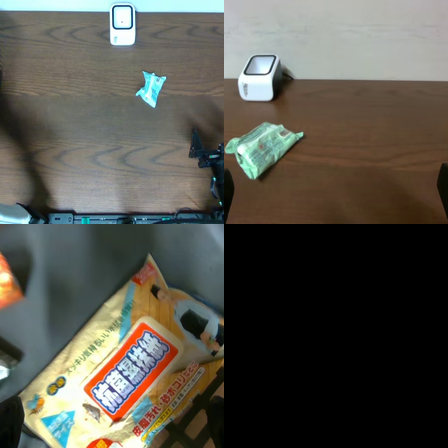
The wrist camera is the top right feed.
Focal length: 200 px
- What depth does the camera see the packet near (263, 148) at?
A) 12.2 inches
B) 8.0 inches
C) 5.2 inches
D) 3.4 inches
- A
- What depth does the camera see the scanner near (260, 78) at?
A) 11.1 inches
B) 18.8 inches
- B
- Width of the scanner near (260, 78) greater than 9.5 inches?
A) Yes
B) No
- B
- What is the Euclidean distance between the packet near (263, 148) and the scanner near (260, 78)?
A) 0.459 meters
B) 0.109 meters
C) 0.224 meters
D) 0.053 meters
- C
